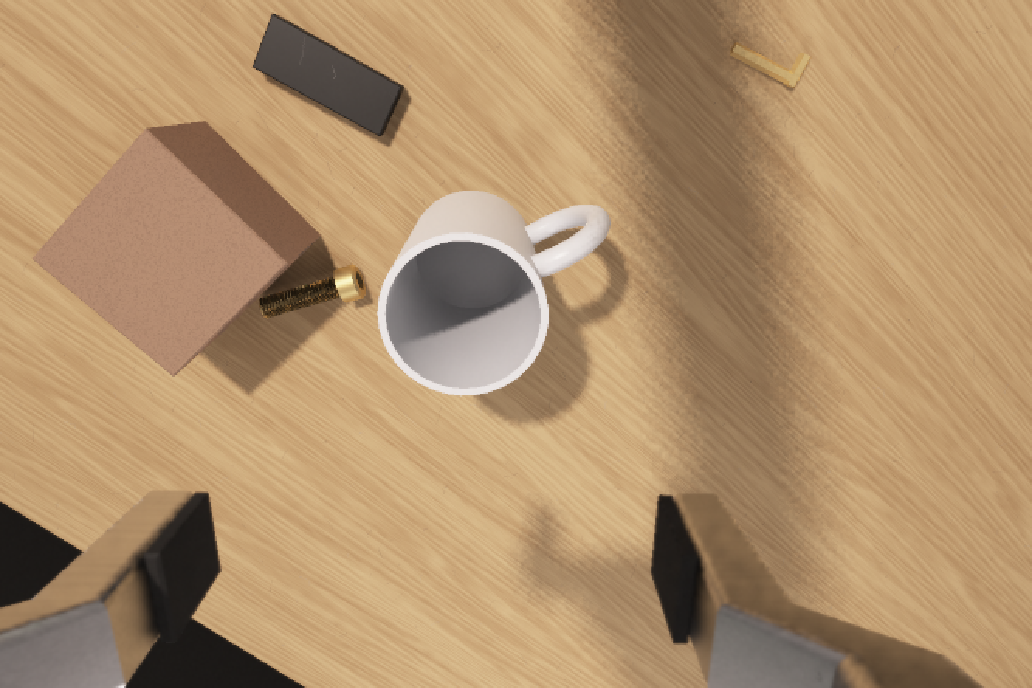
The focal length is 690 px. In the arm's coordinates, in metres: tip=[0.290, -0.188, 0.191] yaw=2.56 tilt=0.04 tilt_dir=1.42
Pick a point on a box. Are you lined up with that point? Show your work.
Box: pixel (175, 242)
Where the gripper would land: (476, 222)
Gap right in the picture ~ -0.130 m
Gap up in the picture ~ 0.002 m
Picture right, in the arm's axes = (cos(yaw), sin(yaw)) = (cos(2.56), sin(2.56)) = (-0.836, 0.549)
Picture up, in the arm's axes = (-sin(yaw), cos(yaw)) = (-0.549, -0.836)
Move = gap right * picture right + gap up * picture up = -0.130 * (-0.836, 0.549) + 0.002 * (-0.549, -0.836) = (0.108, -0.073) m
Goal = tip + move = (0.290, -0.188) + (0.108, -0.073) = (0.398, -0.261) m
Length of the move = sqrt(0.108**2 + (-0.073)**2) = 0.130 m
Lined up (within 0.02 m)? 0.130 >= 0.02, so no
